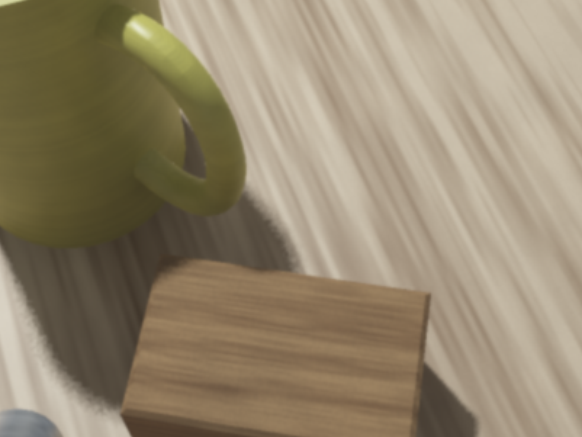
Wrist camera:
**Question:** How far is the mug at column 42, row 47 from the spot at pixel column 407, row 211? (Unit: cm)
**Answer:** Approx. 13 cm

**Question:** Measured from the camera, is the spot at pixel column 324, row 164 farther than the block at column 279, row 376? (Y/N)
**Answer:** Y

**Question:** depth from camera for the spot at pixel column 407, row 211
(Unit: cm)
**Answer:** Approx. 31 cm

**Question:** What's the range from the camera to the mug at column 42, row 47? (Unit: cm)
**Answer:** Approx. 23 cm

**Question:** What's the camera depth reading for the spot at pixel column 142, row 23? (Unit: cm)
**Answer:** Approx. 23 cm

**Question:** Is the spot at pixel column 460, row 263 out past 10 cm from the camera? (Y/N)
**Answer:** Y

